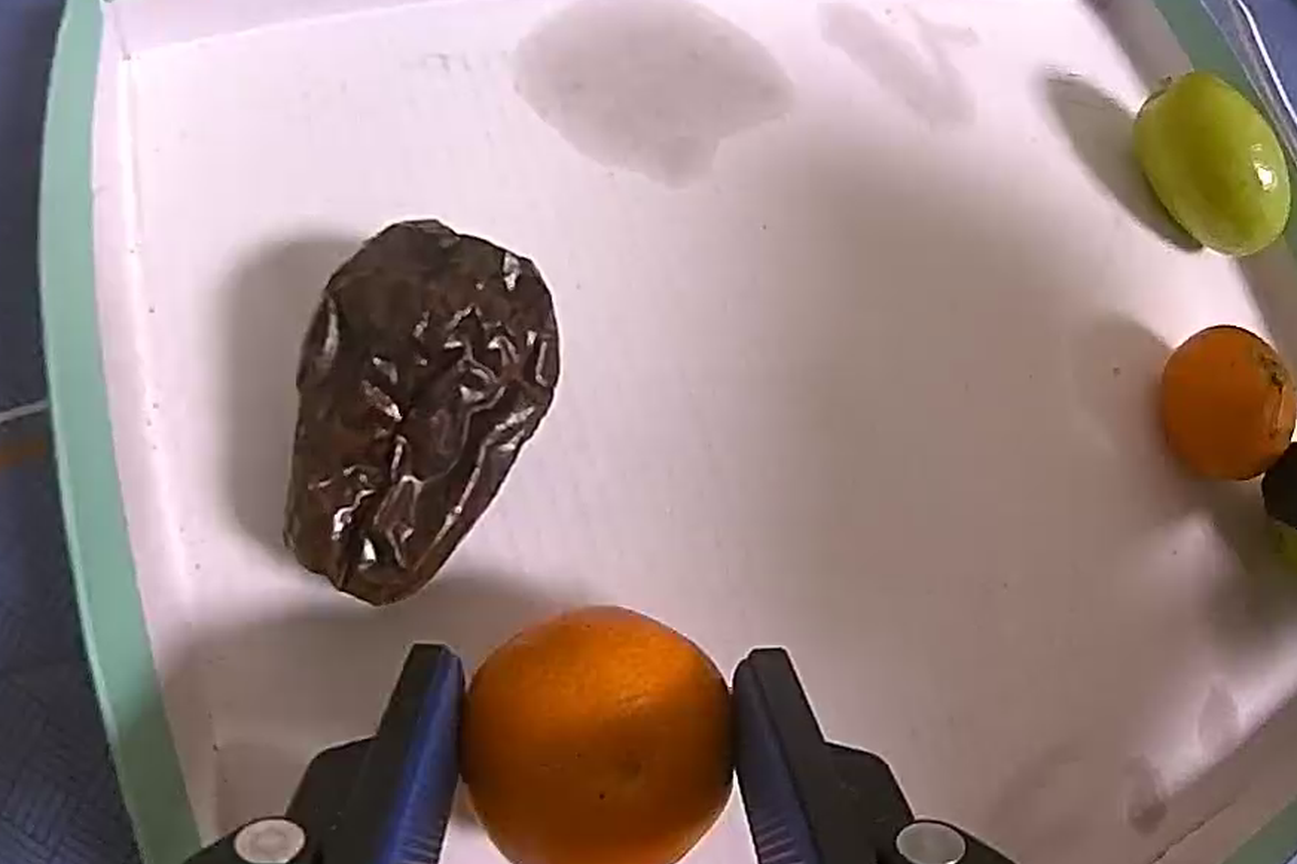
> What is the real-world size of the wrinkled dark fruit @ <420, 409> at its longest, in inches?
2.1 in, roughly.
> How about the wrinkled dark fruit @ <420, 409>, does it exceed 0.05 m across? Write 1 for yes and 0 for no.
0
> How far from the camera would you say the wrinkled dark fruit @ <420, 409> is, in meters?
Estimated at 0.122 m.
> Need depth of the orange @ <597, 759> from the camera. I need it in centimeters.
About 10.6 cm from the camera.
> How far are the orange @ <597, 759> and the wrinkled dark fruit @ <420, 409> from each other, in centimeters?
They're about 5.1 cm apart.
